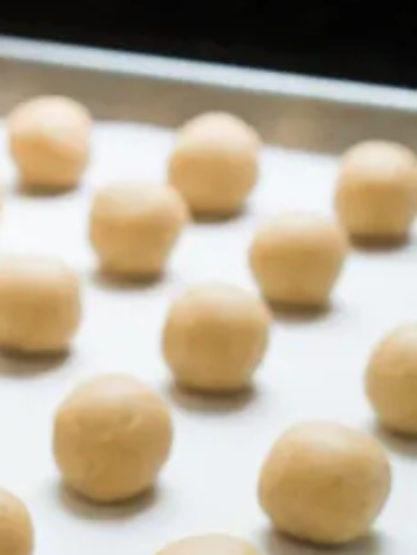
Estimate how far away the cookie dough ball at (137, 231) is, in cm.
64.5
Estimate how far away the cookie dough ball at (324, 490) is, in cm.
52.6
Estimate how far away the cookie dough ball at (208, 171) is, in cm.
67.8
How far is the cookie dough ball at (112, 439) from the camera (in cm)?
54.6
